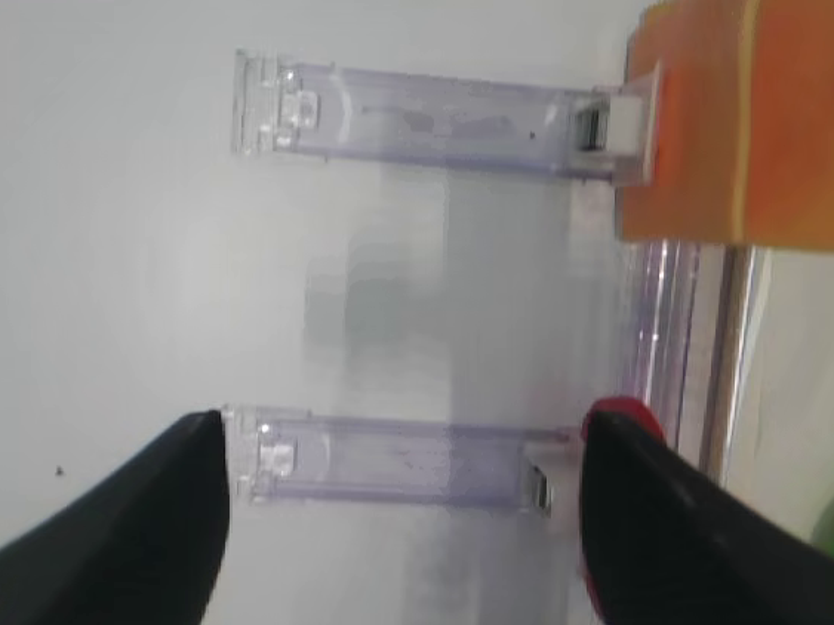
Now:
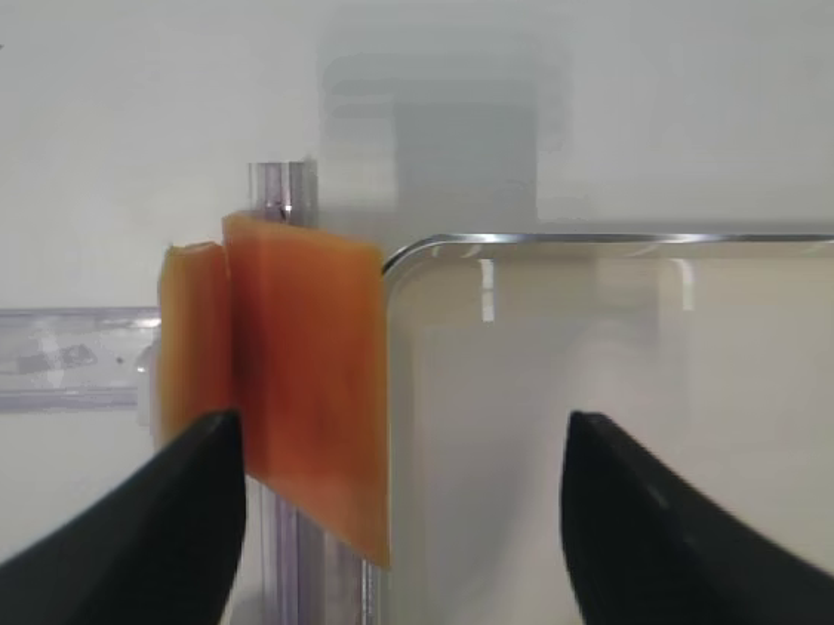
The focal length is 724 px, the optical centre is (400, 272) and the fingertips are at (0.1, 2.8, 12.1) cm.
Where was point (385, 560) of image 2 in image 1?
out of view
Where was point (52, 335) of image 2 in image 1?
[482, 104]
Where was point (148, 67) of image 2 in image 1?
out of view
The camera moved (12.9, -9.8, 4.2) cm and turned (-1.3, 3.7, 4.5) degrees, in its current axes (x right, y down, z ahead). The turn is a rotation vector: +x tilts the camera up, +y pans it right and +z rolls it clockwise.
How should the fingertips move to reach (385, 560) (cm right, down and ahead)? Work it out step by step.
Match in image 1: out of view, so can't triangulate
Estimated depth ≈ 19.3 cm
Right of the camera = (x − centre x) × depth / focal length = (385 − 400) × 19.3 / 724 = -0.4 cm
Down from the camera = (y − centre y) × depth / focal length = (560 − 272) × 19.3 / 724 = 7.7 cm
Offset = (right, down, depth) − fingertips = (-0.4, 7.7, 19.3) − (0.1, 2.8, 12.1) = (-0.5, 4.9, 7.2) cm
Between the fingers? no
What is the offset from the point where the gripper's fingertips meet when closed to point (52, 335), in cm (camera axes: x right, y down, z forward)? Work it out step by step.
Match in image 1: (482, 104)
Lens distortion: small
Without the rotation = (482, 104) rotated by (1.3, -3.7, -4.5) degrees = (421, 83)
Shift in x = 421 − 52 = 369 px
Pixels from centre = 421 − 400 = 21 px
Depth = (focal length × move right − pixels from centre × move ahead) / shift = (724 × 12.9 − 21 × 4.2) / 369 = (9339.6 − 88.2) / 369 = 9251.4 / 369 = 25.1 cm
Right of the camera ≈ -11.9 cm
Down from the camera ≈ 2.2 cm
Offset = (right, down, depth) − fingertips = (-11.9, 2.2, 25.1) − (0.1, 2.8, 12.1) = (-12.0, -0.6, 13.0) cm
Between the fingers? no
